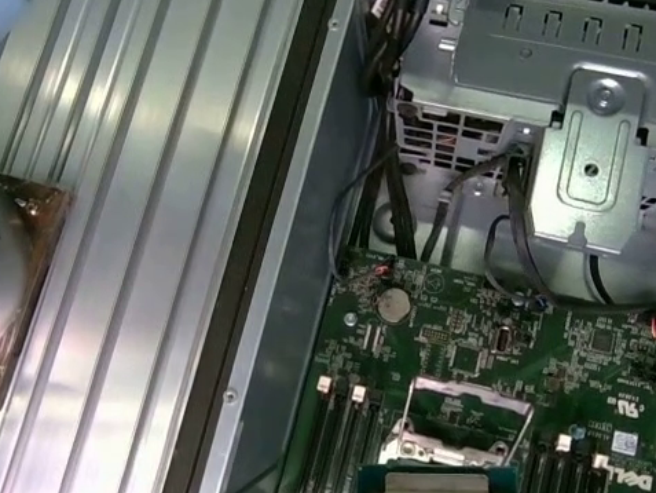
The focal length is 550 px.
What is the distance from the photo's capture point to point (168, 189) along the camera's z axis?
372 millimetres

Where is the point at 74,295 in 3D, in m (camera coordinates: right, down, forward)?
(-0.165, 0.032, 0.363)

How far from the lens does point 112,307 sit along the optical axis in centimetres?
36.5

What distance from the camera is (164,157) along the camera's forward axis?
373 millimetres

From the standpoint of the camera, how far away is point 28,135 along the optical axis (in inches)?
14.94

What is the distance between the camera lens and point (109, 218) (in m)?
0.370

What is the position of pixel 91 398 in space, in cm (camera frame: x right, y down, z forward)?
(-15.4, 10.0, 36.0)

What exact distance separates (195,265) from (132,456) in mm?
130

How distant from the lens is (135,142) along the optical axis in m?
0.374

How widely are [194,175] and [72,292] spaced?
110mm

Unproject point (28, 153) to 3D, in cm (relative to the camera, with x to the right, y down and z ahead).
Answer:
(-19.9, -6.1, 37.7)

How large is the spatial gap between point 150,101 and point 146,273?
114mm

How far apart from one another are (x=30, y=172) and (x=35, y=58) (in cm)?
8.0

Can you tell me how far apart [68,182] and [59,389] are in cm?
13.6

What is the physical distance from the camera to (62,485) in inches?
13.93

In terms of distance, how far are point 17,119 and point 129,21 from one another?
0.101 meters

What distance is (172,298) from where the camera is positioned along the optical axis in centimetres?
36.3

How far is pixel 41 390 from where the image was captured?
36.1cm
